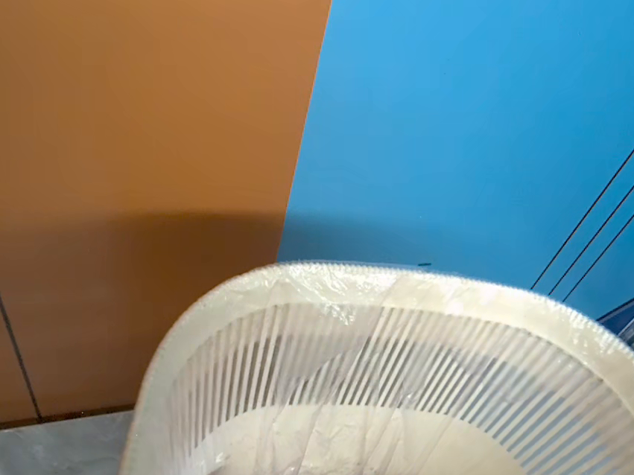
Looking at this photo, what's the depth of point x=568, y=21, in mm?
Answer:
Looks like 352 millimeters.
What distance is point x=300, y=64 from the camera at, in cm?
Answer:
Looks like 31.5 centimeters.
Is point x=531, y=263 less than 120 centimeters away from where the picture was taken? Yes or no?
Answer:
yes
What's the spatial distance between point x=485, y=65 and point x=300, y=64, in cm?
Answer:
Approximately 13.0 centimeters.
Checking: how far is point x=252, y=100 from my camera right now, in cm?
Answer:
It's 32.2 centimeters away.
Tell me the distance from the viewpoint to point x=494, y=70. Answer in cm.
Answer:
Its depth is about 35.9 centimeters.
